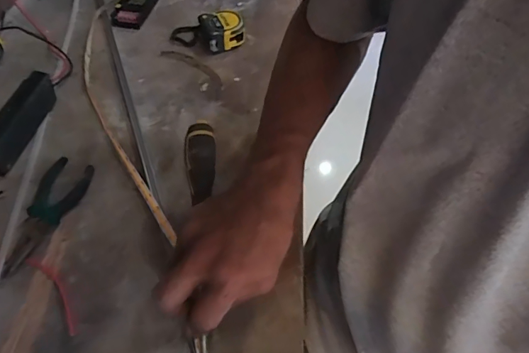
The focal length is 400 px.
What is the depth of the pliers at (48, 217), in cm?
45.9
